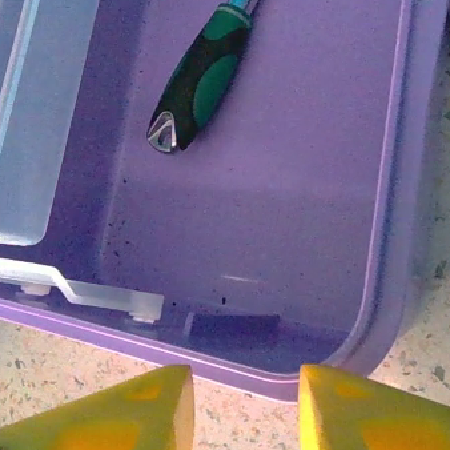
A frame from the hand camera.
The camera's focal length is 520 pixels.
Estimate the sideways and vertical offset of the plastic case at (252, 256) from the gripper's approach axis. 0.4 centimetres right, 3.5 centimetres down
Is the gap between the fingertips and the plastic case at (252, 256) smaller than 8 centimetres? no
